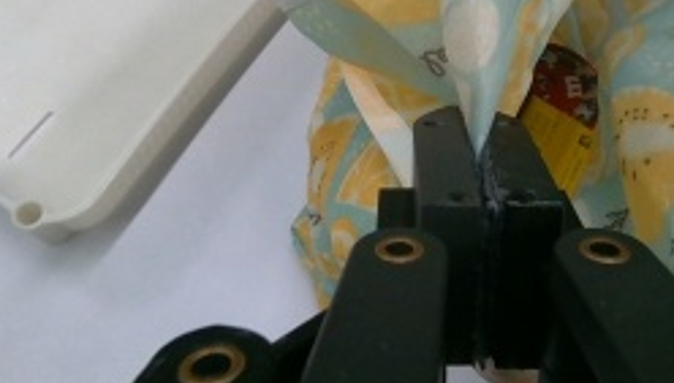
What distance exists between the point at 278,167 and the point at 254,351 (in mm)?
319

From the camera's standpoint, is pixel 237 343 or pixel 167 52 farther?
pixel 167 52

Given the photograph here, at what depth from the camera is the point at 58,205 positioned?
14.14 inches

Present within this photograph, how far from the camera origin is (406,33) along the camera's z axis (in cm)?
12.3

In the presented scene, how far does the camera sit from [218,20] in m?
0.408

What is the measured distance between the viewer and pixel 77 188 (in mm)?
363

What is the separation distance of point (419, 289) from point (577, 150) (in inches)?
9.38

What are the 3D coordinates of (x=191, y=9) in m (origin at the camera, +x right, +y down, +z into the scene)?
(-0.099, -0.126, 0.409)

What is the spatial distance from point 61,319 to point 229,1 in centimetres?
22.7

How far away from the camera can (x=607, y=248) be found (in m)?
0.074

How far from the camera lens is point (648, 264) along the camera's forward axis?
69 millimetres

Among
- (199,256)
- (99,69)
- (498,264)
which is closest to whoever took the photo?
(498,264)

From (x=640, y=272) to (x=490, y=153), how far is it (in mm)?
34

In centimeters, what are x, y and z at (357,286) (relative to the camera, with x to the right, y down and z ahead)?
(0.3, 1.1, 6.9)

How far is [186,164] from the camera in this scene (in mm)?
375

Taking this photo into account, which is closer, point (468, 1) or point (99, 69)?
point (468, 1)

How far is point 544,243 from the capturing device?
3.20 inches

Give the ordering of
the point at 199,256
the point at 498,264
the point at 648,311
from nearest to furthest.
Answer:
the point at 648,311 < the point at 498,264 < the point at 199,256

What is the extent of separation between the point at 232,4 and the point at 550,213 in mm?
373

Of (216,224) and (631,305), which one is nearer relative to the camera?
(631,305)

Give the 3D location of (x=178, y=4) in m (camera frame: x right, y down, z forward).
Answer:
(-0.108, -0.129, 0.409)

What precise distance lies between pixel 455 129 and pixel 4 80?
0.358 meters

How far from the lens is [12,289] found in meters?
0.345
